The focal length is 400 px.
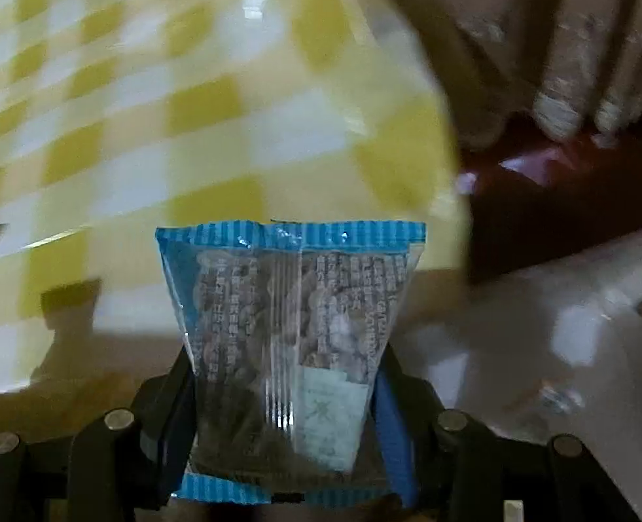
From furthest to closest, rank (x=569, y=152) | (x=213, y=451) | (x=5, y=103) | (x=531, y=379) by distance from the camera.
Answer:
(x=569, y=152) > (x=5, y=103) > (x=531, y=379) > (x=213, y=451)

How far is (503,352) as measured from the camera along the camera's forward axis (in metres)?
0.275

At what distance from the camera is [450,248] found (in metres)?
0.193

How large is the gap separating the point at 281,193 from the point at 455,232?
9.6cm

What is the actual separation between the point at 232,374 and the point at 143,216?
15.6 cm

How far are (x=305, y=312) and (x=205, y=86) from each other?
239mm

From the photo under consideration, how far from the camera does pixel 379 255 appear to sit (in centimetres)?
11.8

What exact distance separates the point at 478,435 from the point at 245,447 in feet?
0.199

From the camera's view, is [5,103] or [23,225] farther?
[5,103]

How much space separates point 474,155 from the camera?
1063 millimetres

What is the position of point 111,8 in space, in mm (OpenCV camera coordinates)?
(-242, -297, 360)

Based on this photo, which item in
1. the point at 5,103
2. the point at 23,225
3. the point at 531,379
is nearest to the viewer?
the point at 23,225

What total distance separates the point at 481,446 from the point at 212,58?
1.053 ft

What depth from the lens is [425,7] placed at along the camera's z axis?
11.20 inches

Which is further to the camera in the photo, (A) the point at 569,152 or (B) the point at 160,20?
(A) the point at 569,152

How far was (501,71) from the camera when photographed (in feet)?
2.255

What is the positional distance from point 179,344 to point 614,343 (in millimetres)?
340

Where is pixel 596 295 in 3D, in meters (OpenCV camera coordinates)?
(0.238, 0.032, 0.288)

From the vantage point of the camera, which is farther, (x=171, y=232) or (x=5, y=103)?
(x=5, y=103)

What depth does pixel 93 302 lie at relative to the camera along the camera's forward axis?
0.198 metres

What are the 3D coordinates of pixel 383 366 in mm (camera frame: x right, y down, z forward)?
(17, 28, 105)

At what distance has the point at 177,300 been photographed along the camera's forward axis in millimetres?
109

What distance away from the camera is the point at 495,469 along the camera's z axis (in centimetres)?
6.6
